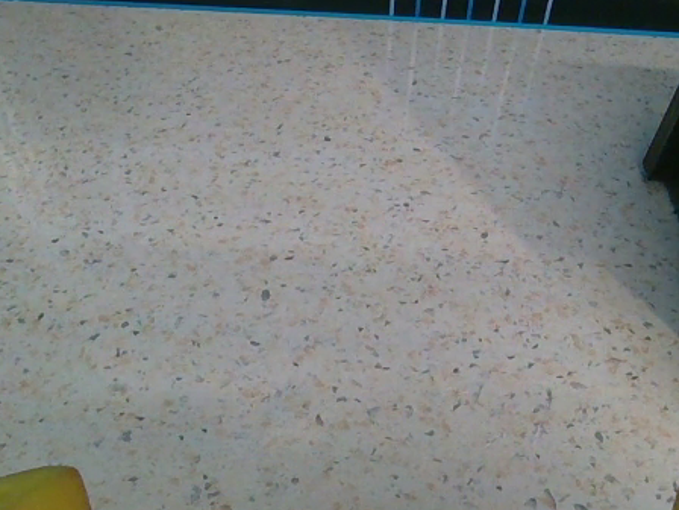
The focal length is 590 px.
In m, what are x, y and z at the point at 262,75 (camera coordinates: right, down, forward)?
(-0.043, -0.102, 0.345)

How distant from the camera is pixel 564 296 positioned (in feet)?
0.74

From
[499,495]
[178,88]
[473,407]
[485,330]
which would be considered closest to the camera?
[499,495]

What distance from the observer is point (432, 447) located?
0.593 ft

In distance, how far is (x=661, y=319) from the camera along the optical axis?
0.709 ft

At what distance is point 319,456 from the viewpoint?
7.05 inches

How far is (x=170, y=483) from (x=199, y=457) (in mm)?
11

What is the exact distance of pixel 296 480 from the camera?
174mm

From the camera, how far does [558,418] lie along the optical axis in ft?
0.61

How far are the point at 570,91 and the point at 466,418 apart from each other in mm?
226

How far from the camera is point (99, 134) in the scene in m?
0.30

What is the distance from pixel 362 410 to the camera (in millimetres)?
190

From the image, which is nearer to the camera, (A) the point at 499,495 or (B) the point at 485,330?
(A) the point at 499,495

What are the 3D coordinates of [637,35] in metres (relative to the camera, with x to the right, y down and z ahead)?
(0.198, -0.145, 0.387)

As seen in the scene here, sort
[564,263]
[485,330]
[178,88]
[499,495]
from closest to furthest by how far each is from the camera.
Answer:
[499,495], [485,330], [564,263], [178,88]

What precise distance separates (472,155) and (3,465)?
0.753 ft

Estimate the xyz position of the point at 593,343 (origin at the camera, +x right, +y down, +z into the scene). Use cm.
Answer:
(9.2, 3.2, 20.8)

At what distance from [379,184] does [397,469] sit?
5.43 inches

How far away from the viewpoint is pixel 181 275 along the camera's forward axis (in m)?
0.23

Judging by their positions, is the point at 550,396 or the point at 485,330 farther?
the point at 485,330

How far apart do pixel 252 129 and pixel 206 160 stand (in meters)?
0.03

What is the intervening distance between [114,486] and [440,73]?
276mm
